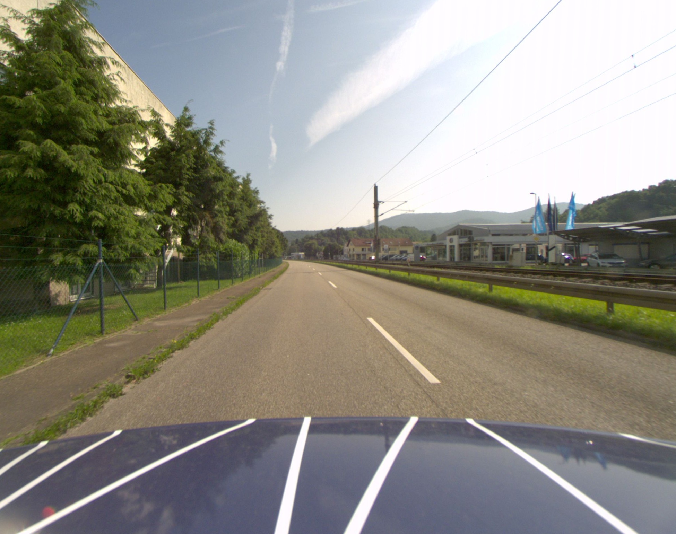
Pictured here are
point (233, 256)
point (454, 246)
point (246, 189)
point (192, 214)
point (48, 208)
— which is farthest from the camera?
point (454, 246)

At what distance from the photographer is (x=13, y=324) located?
22.6ft

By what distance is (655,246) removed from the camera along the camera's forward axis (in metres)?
30.1

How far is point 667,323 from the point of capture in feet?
21.9

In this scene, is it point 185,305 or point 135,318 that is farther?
point 185,305

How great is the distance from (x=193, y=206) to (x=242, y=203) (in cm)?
1176

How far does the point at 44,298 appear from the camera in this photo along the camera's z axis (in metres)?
8.14

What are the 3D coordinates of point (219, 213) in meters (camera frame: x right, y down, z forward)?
(-6.11, -2.70, 15.49)

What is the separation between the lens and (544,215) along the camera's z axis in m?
37.8

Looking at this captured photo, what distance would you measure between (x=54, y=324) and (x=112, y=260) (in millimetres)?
1953

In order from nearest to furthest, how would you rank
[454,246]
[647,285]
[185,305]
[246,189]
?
1. [185,305]
2. [647,285]
3. [246,189]
4. [454,246]

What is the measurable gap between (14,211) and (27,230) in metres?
2.24

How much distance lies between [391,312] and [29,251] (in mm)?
9243

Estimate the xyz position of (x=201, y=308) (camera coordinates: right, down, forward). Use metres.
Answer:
(-4.48, 1.35, 9.89)

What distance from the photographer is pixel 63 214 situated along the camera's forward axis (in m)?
6.49

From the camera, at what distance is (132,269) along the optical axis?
26.8 feet

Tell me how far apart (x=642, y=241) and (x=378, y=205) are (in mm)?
23540

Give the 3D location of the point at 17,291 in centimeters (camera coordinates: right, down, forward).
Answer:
(-994, 76, 885)

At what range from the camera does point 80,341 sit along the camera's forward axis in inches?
218

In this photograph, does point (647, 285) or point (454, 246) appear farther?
point (454, 246)

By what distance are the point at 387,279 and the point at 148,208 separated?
14.7 meters

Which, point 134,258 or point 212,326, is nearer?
point 212,326

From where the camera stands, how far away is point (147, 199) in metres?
9.22
